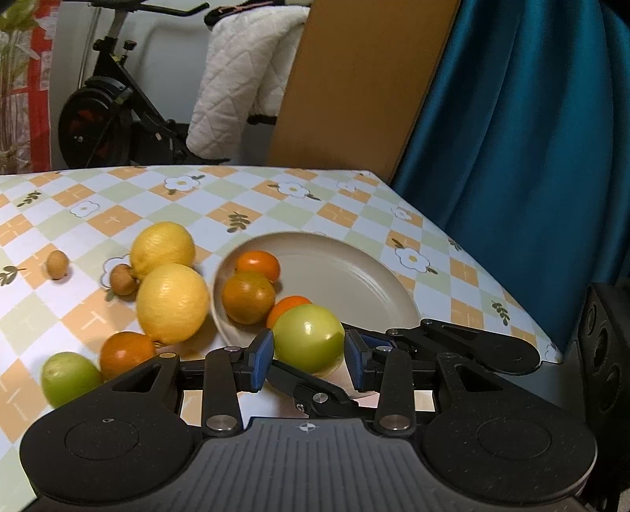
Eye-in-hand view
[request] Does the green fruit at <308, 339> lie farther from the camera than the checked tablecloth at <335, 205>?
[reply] No
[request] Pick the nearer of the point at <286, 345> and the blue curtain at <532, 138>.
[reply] point at <286, 345>
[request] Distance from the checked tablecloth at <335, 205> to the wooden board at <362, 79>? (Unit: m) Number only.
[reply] 0.34
